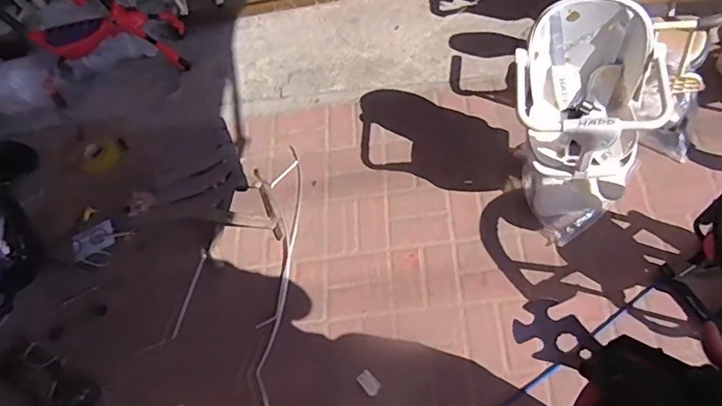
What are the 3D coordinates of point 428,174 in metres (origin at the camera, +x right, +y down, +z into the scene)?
(0.229, -0.094, 1.664)

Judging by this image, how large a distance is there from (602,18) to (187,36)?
159.9 centimetres

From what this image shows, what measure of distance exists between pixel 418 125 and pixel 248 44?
789 millimetres

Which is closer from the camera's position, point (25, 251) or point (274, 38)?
point (25, 251)

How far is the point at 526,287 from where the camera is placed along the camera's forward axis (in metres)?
1.421

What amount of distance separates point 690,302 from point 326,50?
1.502 m

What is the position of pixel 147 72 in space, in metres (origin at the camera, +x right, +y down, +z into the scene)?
(-0.817, -0.509, 2.071)

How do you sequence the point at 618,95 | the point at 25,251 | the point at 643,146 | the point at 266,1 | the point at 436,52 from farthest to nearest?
the point at 266,1 > the point at 436,52 > the point at 25,251 > the point at 643,146 > the point at 618,95

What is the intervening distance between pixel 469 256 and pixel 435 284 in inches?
5.20

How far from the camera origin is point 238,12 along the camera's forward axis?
2.074 metres

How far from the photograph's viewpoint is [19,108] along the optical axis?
202.6cm

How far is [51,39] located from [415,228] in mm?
1511

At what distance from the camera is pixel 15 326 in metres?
1.733

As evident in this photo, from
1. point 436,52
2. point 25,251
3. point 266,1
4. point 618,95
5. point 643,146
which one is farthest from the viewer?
point 266,1

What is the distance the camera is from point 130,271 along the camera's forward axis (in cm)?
170.1

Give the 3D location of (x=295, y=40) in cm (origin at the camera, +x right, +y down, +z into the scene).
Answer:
(-24.5, -63.6, 201.8)

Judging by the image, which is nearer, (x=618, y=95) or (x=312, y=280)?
(x=618, y=95)

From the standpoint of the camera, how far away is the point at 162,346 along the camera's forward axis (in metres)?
1.583

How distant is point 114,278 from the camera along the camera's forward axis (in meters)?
1.712

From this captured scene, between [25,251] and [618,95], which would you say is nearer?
[618,95]

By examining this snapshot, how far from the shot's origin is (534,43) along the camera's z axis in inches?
46.52

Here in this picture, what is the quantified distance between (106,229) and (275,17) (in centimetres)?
100.8

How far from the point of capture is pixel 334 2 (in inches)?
80.41
